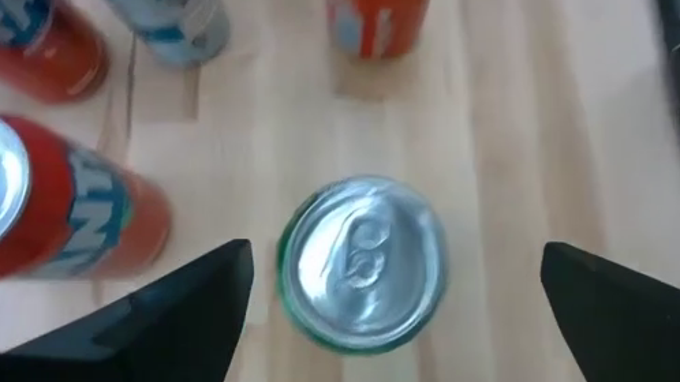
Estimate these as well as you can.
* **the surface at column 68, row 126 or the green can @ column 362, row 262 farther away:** the surface at column 68, row 126
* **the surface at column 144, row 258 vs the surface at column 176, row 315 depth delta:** 17.7 cm
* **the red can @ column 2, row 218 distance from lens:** 15.5 cm
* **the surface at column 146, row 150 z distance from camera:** 28.6 cm
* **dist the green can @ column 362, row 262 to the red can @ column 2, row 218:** 12.4 cm
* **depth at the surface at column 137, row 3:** 22.4 cm
